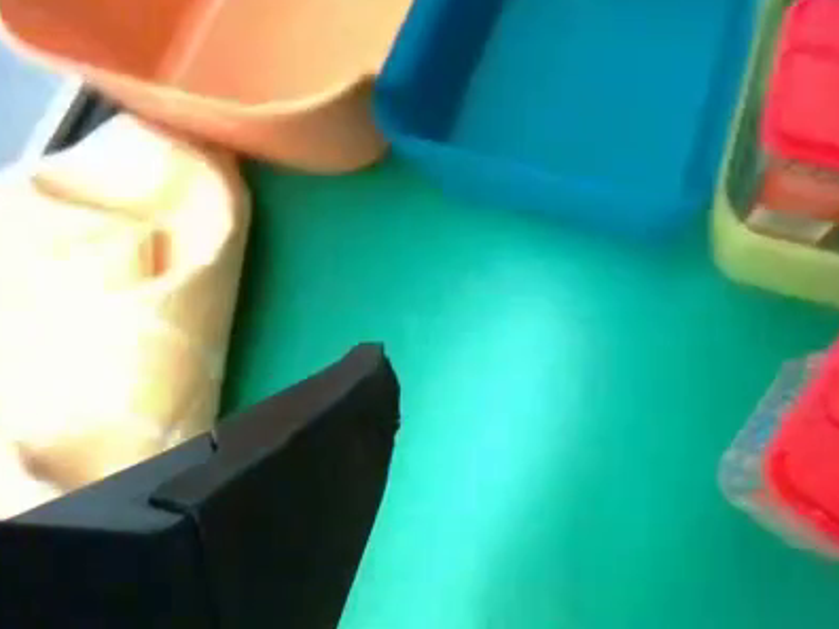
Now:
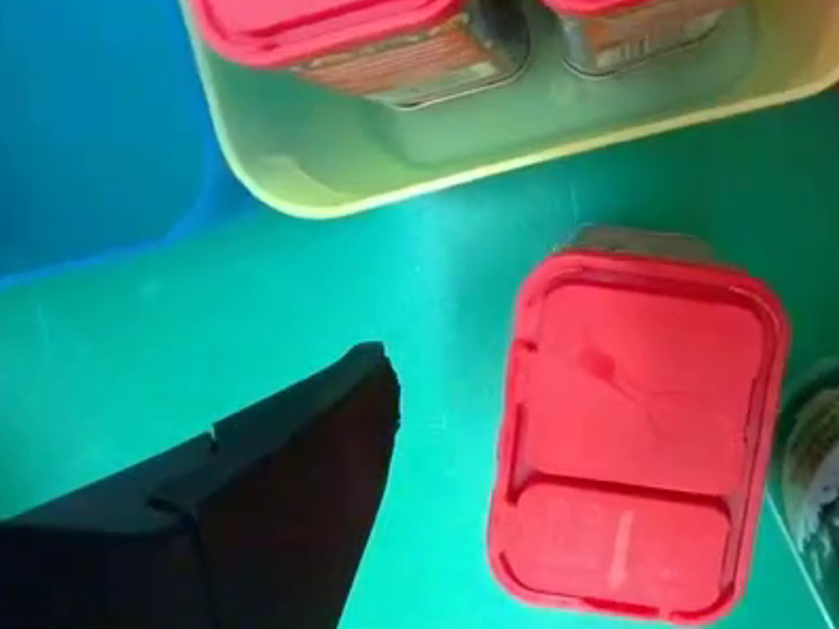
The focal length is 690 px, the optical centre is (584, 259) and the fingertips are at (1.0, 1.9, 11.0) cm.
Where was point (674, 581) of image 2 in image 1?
out of view
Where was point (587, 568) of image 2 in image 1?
[834, 491]
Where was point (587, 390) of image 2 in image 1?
out of view
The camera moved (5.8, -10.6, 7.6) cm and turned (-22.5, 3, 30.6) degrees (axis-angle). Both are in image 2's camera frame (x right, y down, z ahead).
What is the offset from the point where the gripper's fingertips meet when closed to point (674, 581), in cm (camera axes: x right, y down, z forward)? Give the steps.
In image 1: out of view, so can't triangulate
Estimated depth ~ 12.0 cm
Right of the camera = (x - centre x) * depth / focal length = (674 - 584) * 12.0 / 690 = 1.6 cm
Down from the camera = (y - centre y) * depth / focal length = (581 - 259) * 12.0 / 690 = 5.6 cm
From the fingertips = (right, down, depth) - fingertips = (1.6, 5.6, 12.0) - (1.0, 1.9, 11.0) = (0.6, 3.7, 1.0) cm
Between the fingers? no
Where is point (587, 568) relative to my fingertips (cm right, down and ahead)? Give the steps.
In image 1: (834, 491)
Lens distortion: small
With the camera's turn undone = (834, 491) rotated by (22.5, -3, -30.6) degrees = (802, 79)
Disparity in y = 79 - 568 = -489 px
Pixels from centre = 79 - 259 = -180 px
Depth = (focal length * move down - pixels from centre * move ahead) / disparity = (690 * (-10.6) - (-180) * 7.6) / (-489) = (-7314 - (-1368)) / (-489) = -5946 / (-489) = 12.2 cm
Right of the camera = (x - centre x) * depth / focal length = (587 - 584) * 12.2 / 690 = 0.1 cm
Down from the camera = (y - centre y) * depth / focal length = (568 - 259) * 12.2 / 690 = 5.5 cm
From the fingertips = (right, down, depth) - fingertips = (0.1, 5.5, 12.2) - (1.0, 1.9, 11.0) = (-0.9, 3.6, 1.2) cm
Between the fingers? no
